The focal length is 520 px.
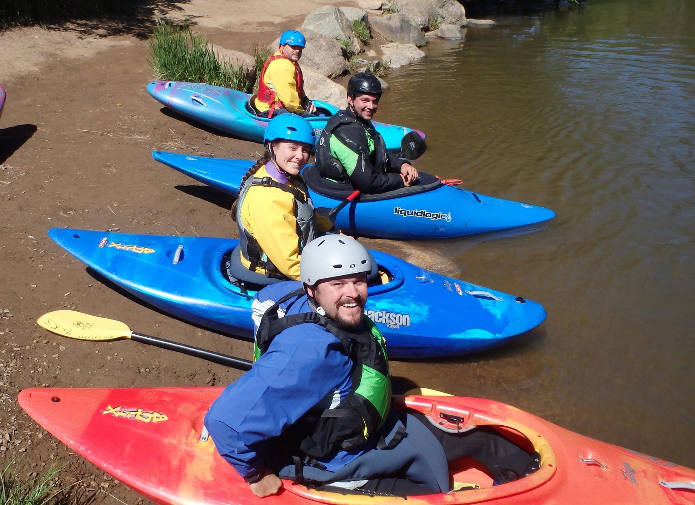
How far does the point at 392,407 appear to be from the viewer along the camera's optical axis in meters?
2.59

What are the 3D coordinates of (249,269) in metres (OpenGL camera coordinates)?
(-0.65, -0.11, -3.45)

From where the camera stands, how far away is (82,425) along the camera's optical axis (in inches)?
98.0

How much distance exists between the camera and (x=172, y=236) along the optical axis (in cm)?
400

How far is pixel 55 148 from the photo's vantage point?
582 centimetres

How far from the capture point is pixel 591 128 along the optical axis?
7.91 meters

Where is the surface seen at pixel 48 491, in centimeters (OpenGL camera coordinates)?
(-141, -112, -246)

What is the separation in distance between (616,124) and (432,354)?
6092 mm

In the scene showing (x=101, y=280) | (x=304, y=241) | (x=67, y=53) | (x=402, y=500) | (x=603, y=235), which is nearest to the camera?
(x=402, y=500)

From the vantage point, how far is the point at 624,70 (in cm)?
1045

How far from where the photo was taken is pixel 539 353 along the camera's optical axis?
3.97 metres

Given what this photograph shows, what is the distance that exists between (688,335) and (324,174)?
3356 mm

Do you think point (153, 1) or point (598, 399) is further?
point (153, 1)

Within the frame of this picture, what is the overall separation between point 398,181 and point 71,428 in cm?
351

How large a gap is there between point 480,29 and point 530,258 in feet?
41.6

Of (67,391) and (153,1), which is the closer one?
(67,391)

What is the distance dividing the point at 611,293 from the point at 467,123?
14.6 feet

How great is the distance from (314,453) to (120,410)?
1147mm

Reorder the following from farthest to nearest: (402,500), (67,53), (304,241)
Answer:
(67,53) → (304,241) → (402,500)

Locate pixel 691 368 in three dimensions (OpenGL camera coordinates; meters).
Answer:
(2.52, -0.85, -3.83)

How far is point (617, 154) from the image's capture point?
7.07 m

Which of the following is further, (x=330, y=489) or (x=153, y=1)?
(x=153, y=1)

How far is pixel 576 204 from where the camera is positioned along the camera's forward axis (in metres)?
5.99
